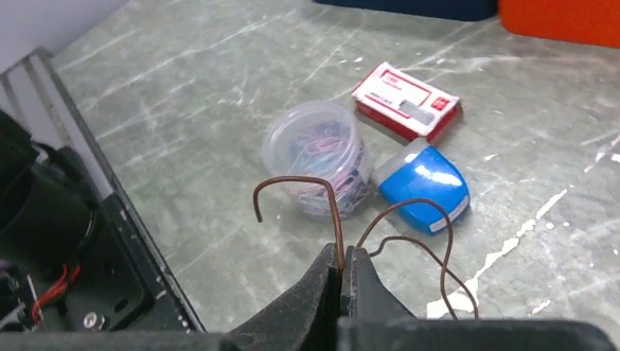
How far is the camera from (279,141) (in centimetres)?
28.2

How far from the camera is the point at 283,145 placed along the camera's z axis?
0.28 meters

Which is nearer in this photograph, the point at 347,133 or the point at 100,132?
the point at 347,133

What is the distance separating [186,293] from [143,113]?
194mm

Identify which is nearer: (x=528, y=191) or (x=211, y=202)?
(x=528, y=191)

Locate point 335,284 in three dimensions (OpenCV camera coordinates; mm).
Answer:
(6, 26, 109)

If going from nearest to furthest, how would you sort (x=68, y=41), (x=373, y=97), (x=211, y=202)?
1. (x=373, y=97)
2. (x=211, y=202)
3. (x=68, y=41)

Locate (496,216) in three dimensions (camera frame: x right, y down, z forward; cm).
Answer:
(11.1, 2.4, 26.1)

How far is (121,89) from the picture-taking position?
1.552ft

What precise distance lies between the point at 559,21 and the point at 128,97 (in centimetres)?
37.7

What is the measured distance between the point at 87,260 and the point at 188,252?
3.02 inches

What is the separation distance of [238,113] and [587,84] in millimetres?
263

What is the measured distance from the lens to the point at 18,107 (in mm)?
520

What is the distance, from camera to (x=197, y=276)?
32.0cm

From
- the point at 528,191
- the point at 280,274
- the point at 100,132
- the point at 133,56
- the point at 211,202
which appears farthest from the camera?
the point at 133,56

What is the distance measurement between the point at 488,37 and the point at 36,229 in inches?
13.49

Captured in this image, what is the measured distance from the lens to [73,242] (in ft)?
1.13

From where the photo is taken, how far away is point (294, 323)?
3.27 inches

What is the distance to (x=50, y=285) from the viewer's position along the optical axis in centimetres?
34.8

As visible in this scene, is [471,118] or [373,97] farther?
[373,97]

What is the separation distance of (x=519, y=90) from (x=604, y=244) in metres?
0.12

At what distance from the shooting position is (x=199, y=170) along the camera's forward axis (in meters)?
0.37

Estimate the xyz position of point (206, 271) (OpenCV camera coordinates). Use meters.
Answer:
(-0.069, 0.066, 0.319)
